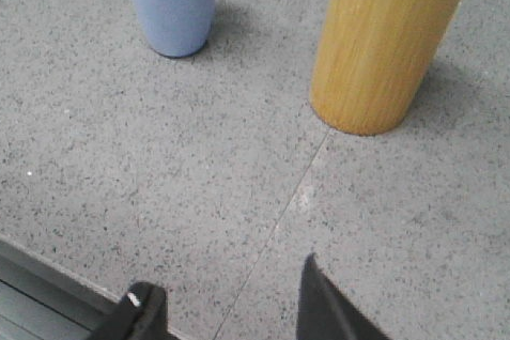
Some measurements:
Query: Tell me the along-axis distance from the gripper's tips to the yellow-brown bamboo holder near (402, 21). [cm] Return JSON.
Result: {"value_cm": 23.6}
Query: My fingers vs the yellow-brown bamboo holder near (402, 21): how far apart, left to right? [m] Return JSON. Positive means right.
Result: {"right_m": 0.106}
